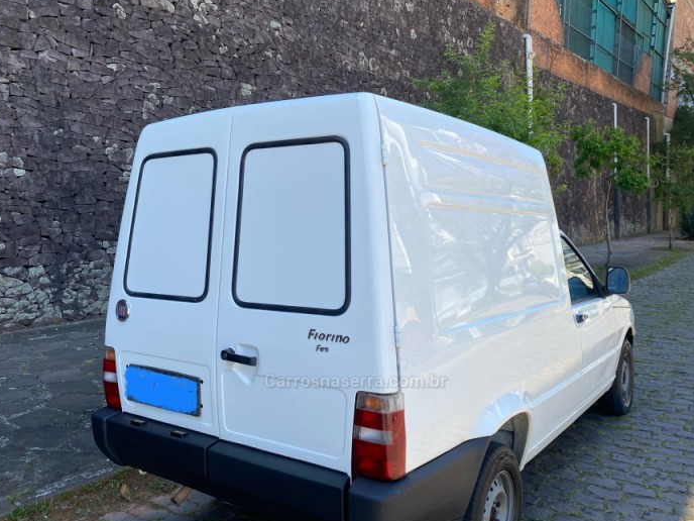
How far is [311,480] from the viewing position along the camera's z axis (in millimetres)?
2331

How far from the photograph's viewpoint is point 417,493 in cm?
227

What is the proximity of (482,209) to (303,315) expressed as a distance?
1.07 metres

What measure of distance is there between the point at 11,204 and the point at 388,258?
6.59 meters

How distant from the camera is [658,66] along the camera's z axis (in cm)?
3408

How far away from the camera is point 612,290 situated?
4.35 meters

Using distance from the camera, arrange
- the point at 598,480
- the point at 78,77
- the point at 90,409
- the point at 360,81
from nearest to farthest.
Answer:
1. the point at 598,480
2. the point at 90,409
3. the point at 78,77
4. the point at 360,81

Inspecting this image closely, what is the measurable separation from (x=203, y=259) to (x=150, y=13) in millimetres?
7010

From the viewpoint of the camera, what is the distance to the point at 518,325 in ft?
10.0

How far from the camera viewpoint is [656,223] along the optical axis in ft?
114

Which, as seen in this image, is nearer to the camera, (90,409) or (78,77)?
(90,409)

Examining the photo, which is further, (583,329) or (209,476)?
(583,329)

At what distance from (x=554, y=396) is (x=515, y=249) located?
94 cm

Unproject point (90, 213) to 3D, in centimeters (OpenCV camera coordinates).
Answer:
(-349, -64, 809)

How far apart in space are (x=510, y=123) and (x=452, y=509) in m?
6.98

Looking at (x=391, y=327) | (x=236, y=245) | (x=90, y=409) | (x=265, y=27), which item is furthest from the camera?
(x=265, y=27)

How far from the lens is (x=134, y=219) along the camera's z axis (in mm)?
3112

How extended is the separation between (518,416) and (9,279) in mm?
6547

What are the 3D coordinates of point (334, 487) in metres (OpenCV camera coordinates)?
(-0.05, 0.86, 2.28)

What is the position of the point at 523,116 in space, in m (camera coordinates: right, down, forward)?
(2.62, -2.14, 8.72)

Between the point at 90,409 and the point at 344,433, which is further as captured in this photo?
the point at 90,409

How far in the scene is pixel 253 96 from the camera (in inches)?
395

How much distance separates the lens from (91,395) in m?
5.19
